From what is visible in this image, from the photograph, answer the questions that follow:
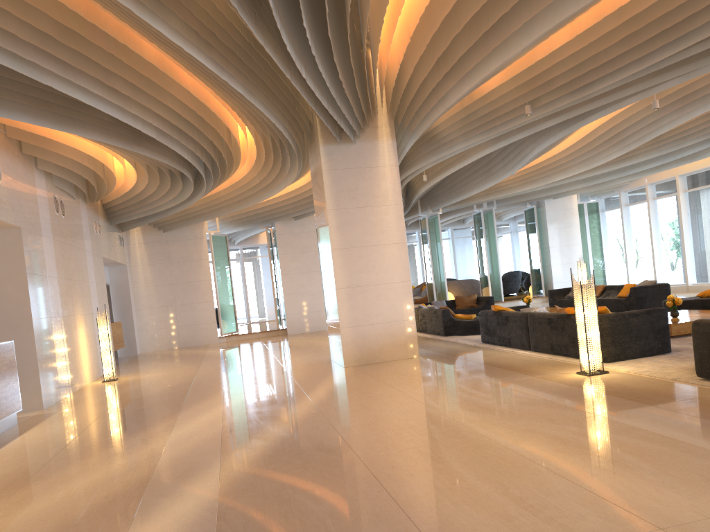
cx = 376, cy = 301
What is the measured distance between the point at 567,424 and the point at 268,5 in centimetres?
451

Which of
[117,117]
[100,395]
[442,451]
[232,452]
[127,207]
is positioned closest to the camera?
[442,451]

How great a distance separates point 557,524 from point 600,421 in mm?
2014

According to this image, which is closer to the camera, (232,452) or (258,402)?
(232,452)

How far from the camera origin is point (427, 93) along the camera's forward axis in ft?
26.7

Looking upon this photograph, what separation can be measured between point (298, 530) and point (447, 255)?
1009 inches

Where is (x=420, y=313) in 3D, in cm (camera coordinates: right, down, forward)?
(102, 28, 1421)

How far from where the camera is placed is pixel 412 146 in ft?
40.0

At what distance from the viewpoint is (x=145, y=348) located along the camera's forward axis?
60.2 ft

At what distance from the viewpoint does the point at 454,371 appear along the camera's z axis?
8086mm

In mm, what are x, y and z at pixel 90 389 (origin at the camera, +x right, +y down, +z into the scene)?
(-4898, 1513, 10538)

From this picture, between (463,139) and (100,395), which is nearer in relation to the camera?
(100,395)

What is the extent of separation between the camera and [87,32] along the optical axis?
5.75 meters

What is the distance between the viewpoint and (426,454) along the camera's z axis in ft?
14.4

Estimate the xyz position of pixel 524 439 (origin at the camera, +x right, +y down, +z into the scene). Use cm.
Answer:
(109, 101, 450)

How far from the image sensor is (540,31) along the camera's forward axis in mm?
5999

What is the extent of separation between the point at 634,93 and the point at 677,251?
451 inches

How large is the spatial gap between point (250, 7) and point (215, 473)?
3793 mm

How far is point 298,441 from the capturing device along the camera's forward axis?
17.1 ft

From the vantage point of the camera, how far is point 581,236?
2196 cm

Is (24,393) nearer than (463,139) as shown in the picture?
Yes

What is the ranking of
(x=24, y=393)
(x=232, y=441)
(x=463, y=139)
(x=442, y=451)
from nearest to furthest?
1. (x=442, y=451)
2. (x=232, y=441)
3. (x=24, y=393)
4. (x=463, y=139)

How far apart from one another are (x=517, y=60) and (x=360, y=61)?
8.27 ft
